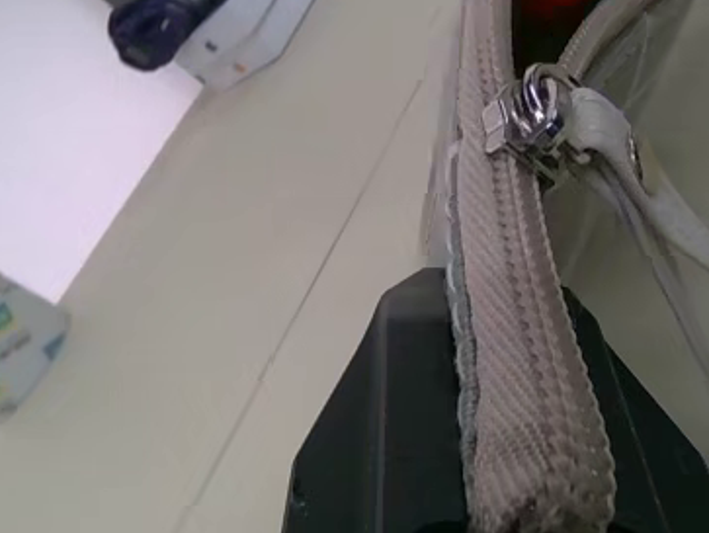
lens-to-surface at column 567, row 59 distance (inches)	4
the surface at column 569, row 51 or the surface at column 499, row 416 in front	surface at column 499, row 416
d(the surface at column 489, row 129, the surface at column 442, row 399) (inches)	1
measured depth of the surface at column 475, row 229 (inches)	3
